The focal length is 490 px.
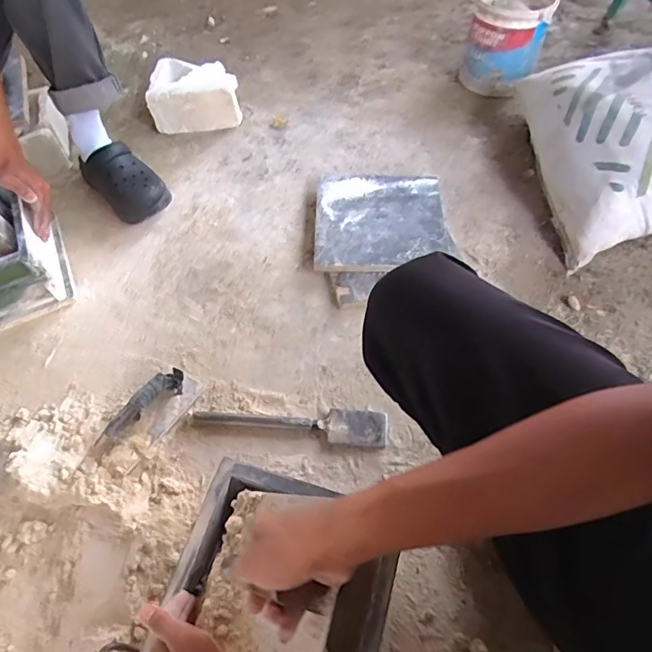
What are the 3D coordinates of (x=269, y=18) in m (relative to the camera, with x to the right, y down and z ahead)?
(-0.154, -0.837, 1.335)

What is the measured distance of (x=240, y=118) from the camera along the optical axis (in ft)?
3.622

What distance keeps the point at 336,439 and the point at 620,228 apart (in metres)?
0.606

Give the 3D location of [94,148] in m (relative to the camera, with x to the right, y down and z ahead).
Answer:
(-0.447, -0.343, 0.946)

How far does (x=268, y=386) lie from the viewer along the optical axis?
0.801 meters

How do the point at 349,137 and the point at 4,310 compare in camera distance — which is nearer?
the point at 4,310

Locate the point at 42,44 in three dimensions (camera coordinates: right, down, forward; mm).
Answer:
(-449, -446, 776)

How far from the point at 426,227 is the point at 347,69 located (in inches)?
22.25

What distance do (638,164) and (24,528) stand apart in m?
1.100

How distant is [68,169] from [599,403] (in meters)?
1.108

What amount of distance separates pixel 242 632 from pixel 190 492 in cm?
27.7

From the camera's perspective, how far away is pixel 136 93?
1228 millimetres

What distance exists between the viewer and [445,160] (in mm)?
1060

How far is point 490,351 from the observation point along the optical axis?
1.390 ft

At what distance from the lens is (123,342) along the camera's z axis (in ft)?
2.788

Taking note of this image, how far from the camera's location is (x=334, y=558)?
35.0 centimetres

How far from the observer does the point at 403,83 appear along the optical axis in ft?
3.943

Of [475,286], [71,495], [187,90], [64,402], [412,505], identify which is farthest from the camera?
[187,90]

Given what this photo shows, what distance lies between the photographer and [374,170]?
1.054 metres

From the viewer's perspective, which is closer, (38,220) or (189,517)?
(189,517)

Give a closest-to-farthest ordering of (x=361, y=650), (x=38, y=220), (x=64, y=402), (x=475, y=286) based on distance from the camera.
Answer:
(x=475, y=286) < (x=361, y=650) < (x=64, y=402) < (x=38, y=220)

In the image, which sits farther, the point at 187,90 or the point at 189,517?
the point at 187,90

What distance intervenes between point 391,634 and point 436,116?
100.6 centimetres
